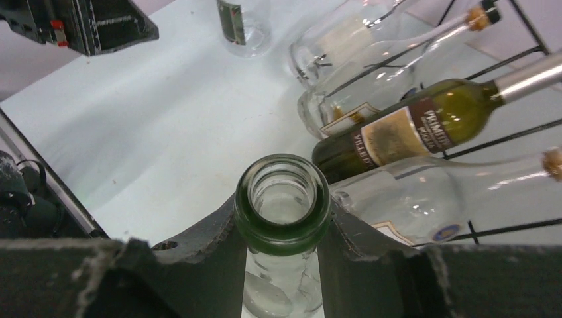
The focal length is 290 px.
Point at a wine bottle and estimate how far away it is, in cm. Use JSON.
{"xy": [439, 117], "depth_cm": 29.2}
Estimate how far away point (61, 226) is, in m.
0.387
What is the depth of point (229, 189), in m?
0.427
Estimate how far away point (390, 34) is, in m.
0.381
